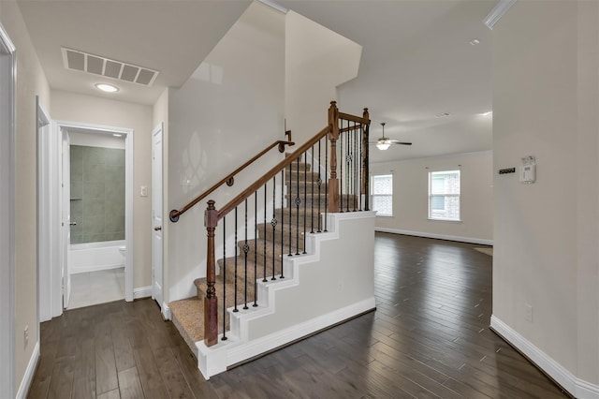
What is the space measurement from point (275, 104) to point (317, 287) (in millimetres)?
2409

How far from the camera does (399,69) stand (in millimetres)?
3676

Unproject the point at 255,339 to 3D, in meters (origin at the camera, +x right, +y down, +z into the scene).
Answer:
(-0.37, 1.15, 2.34)

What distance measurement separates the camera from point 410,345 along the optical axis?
2510mm

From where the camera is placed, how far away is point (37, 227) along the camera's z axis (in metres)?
2.35

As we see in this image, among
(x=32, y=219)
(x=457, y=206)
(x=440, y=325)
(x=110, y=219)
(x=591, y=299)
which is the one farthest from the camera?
(x=457, y=206)

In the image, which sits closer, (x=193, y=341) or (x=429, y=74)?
(x=193, y=341)

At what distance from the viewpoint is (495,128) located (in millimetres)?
2672

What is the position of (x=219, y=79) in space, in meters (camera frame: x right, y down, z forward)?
(-0.95, -1.43, 3.37)

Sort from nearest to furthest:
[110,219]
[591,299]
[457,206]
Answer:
1. [591,299]
2. [110,219]
3. [457,206]

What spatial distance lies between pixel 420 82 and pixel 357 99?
3.54 ft

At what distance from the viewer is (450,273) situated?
188 inches

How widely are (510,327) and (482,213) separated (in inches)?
234

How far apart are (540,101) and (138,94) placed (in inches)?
153

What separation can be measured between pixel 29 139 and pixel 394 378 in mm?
3197

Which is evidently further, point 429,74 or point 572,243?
point 429,74

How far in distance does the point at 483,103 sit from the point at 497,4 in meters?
3.13

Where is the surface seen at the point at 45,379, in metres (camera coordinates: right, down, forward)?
(-1.86, 1.32, 2.08)

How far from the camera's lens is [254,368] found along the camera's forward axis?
219 centimetres

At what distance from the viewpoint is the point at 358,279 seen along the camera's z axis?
123 inches

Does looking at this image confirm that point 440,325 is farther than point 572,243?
Yes

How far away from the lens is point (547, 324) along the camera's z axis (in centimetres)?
210

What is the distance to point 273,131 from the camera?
3783mm
